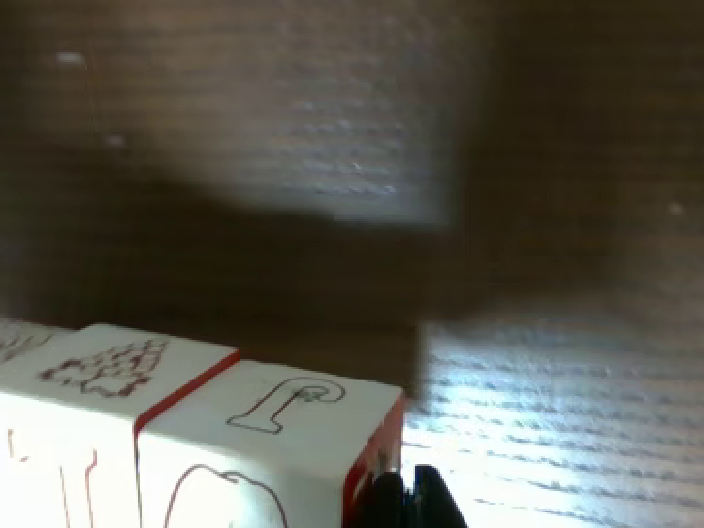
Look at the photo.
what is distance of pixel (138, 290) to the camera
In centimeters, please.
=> approximately 13.8 cm
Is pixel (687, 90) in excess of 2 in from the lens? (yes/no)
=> yes
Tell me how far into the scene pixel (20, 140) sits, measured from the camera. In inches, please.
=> approximately 5.4 in
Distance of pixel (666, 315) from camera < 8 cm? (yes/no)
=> no
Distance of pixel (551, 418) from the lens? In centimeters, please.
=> approximately 11.9 cm
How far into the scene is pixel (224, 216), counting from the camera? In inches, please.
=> approximately 5.1 in
